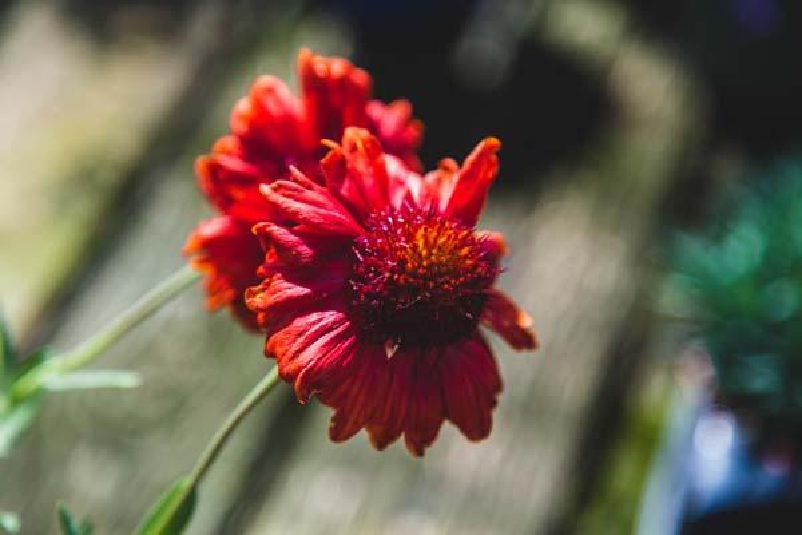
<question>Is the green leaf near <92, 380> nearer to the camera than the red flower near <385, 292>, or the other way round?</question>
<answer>the red flower</answer>
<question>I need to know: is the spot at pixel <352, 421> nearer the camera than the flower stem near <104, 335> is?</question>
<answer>yep</answer>
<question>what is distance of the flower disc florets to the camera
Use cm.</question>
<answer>25.0 centimeters</answer>
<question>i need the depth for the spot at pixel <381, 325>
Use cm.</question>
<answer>24.8 centimeters</answer>
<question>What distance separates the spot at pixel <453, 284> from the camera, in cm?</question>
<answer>25.2 centimeters</answer>
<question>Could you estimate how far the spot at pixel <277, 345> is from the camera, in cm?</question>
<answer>23.3 centimeters</answer>
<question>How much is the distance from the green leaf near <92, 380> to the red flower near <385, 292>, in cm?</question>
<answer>7.9 centimeters</answer>
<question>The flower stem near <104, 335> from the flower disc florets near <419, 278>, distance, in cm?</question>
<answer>6.8 centimeters</answer>
